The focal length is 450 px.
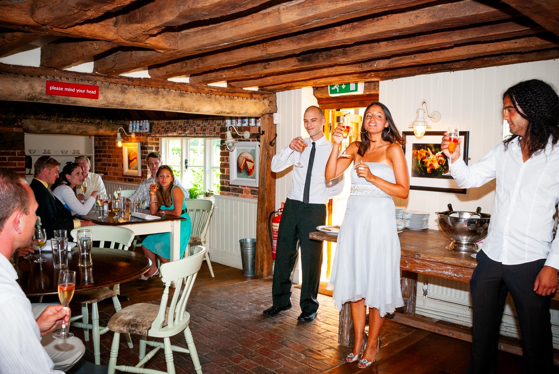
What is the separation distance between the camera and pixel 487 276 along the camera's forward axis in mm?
2436

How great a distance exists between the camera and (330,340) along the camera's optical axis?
379 centimetres

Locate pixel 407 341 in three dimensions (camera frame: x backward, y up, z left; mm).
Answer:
(-3793, -1298, -1076)

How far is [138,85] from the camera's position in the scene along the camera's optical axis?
4629 millimetres

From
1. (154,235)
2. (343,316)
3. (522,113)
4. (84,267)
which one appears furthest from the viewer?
(154,235)

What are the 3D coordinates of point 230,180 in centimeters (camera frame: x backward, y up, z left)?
(-646, 10, 71)

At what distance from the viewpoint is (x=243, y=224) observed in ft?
20.5

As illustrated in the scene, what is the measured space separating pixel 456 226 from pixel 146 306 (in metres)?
2.17

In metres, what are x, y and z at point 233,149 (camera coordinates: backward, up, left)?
(-6.31, 0.53, 0.65)

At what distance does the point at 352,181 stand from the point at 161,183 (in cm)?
283

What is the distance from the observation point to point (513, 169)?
2.40 metres

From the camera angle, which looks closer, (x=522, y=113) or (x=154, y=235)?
(x=522, y=113)

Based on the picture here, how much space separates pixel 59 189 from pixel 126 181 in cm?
369

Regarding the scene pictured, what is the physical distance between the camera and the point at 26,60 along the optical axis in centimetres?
403

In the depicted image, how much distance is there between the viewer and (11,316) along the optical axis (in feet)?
4.50

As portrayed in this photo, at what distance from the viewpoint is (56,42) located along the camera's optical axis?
395 cm

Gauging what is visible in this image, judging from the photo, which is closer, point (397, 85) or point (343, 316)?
point (343, 316)

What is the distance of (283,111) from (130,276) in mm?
3464

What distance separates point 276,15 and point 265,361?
8.00 feet

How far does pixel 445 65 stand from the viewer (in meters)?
4.16

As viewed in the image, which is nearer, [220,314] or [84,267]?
[84,267]

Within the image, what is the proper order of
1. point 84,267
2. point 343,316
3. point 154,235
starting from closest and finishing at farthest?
1. point 84,267
2. point 343,316
3. point 154,235

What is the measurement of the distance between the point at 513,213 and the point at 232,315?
2.82m
